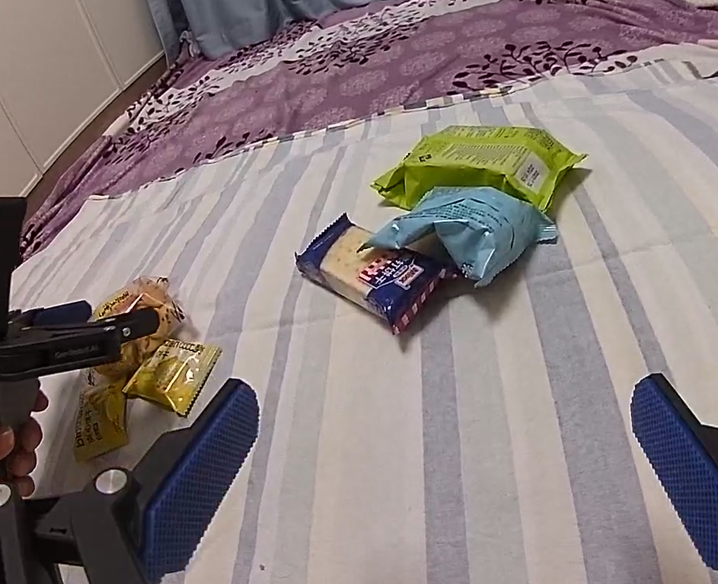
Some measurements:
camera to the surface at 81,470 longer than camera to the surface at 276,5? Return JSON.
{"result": false}
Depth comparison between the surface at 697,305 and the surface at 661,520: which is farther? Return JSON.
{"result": "surface at 697,305"}
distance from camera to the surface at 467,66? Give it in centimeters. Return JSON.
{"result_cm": 73.4}
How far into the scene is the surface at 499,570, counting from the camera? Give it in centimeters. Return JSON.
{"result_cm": 16.1}
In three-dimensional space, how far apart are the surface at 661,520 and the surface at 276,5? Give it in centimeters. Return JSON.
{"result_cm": 163.2}
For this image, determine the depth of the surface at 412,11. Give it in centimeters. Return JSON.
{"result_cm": 109.2}
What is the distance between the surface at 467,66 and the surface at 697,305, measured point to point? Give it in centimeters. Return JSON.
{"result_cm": 66.8}
